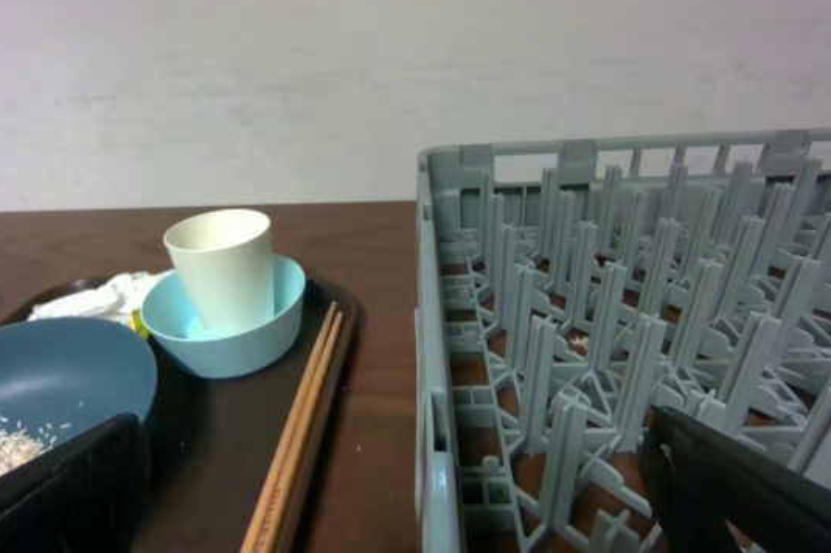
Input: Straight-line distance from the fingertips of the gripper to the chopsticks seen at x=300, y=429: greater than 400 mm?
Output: No.
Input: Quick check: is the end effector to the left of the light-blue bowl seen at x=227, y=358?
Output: No.
